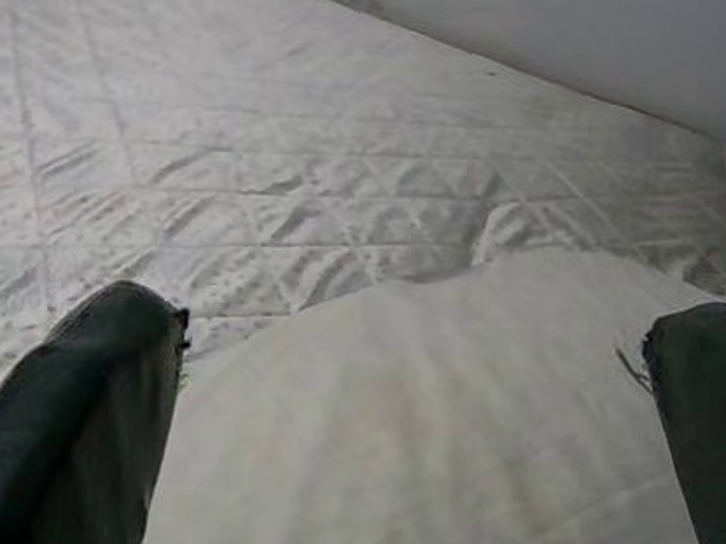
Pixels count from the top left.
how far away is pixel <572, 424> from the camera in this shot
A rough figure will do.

The camera is separated from pixel <572, 424> by 14in.

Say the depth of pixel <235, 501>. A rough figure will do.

The distance from the camera to pixel <235, 501> is 11in.

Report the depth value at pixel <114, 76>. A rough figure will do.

From the lens, pixel <114, 76> is about 36in away.

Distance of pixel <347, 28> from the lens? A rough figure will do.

Relative to the camera, pixel <347, 28> sits at a depth of 50in.

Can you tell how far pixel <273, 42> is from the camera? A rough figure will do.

Pixel <273, 42> lies at roughly 44in from the camera.

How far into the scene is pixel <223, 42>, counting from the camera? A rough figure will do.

The range from the camera to pixel <223, 42> is 43in.

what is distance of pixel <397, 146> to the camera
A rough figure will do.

Pixel <397, 146> is at a depth of 37in.

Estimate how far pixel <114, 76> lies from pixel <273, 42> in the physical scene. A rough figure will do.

The vector from pixel <273, 42> to pixel <114, 76> has a length of 12in.

